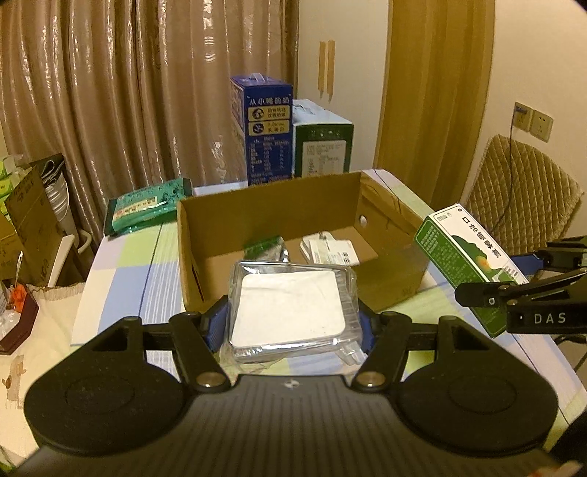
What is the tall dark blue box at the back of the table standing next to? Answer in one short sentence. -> It is standing next to a shorter dark green and white box.
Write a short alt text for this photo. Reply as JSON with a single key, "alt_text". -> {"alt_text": "Two black robot grippers work at a table with an open cardboard box, one holding a clear package and the other a carton."}
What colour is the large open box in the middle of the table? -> Brown
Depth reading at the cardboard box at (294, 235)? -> ~0.515 meters
